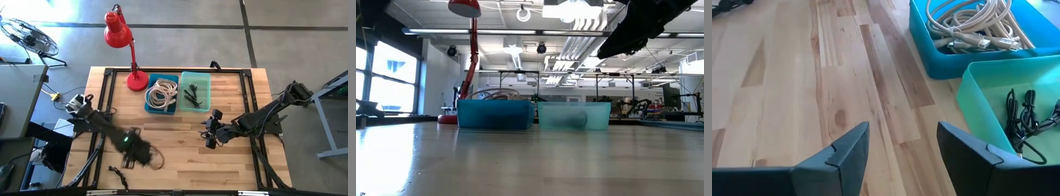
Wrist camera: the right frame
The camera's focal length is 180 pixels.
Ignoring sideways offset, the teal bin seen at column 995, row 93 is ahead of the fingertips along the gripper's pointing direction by 7.9 inches.
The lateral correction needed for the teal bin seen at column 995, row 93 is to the right.
